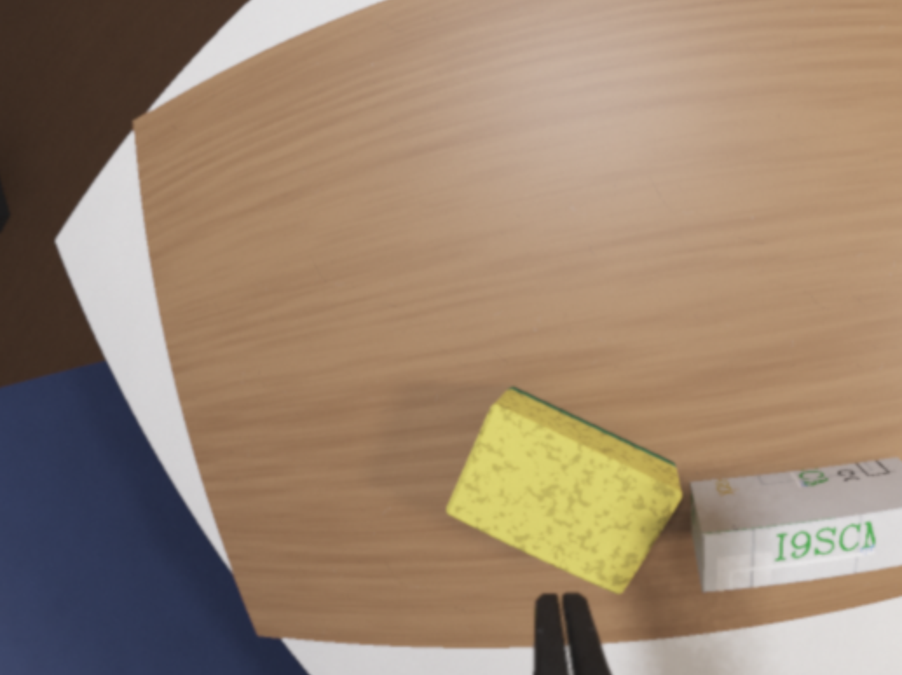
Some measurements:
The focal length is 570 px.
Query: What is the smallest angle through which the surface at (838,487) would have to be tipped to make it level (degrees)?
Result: Approximately 90 deg
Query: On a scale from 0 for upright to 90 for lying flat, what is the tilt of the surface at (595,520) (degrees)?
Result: Approximately 90 deg
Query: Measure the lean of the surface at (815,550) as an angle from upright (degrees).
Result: Approximately 90 deg
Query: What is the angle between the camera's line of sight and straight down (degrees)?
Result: Approximately 19 deg
